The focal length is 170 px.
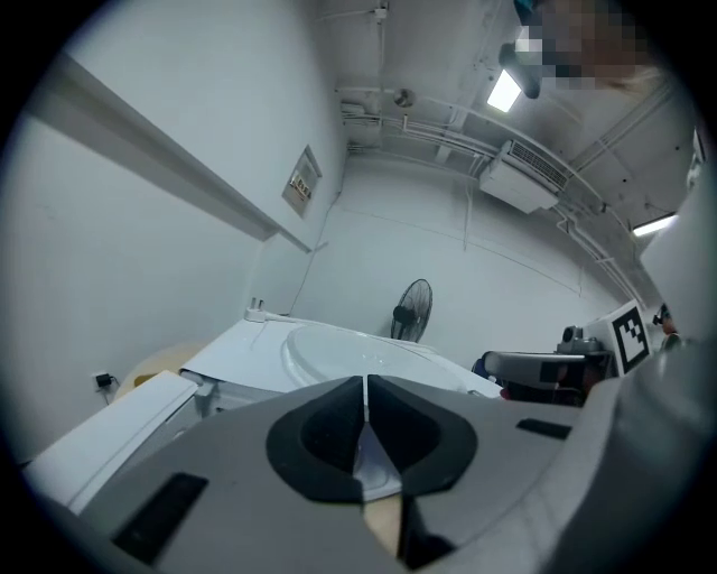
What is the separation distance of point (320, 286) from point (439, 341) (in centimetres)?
151.3

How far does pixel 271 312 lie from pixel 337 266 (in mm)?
871

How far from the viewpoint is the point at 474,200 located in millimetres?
1823

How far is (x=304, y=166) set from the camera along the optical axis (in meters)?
1.258

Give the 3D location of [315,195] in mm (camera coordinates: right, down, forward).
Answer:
(-472, -949, 1568)

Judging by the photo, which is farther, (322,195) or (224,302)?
(322,195)

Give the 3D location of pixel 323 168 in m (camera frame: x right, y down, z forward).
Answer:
(-0.397, -1.240, 1.514)

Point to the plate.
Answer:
(326,350)

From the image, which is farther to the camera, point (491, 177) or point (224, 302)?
point (491, 177)

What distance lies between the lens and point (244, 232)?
1.033m

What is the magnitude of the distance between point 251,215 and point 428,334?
2028mm

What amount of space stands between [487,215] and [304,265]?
2406mm

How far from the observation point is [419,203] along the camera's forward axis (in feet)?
6.205

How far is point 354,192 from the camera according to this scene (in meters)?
1.969

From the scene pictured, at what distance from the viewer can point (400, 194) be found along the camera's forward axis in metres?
1.916

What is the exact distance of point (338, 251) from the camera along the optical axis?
1.937 meters

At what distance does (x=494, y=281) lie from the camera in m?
1.770

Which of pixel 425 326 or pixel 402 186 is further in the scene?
pixel 402 186
